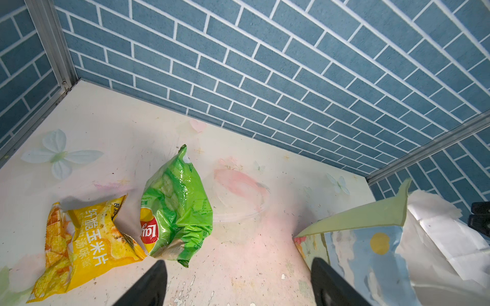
[request] Can you estimate how wide the green chip bag at [178, 207] actually is?
[reply] 12.0 cm.
[request] Could you estimate how far the yellow packet at [84, 244] is from the camera?
[reply] 25.0 cm.
[request] How far back from the lens is the green chip bag at [178, 207]?
[reply] 27.3 cm.
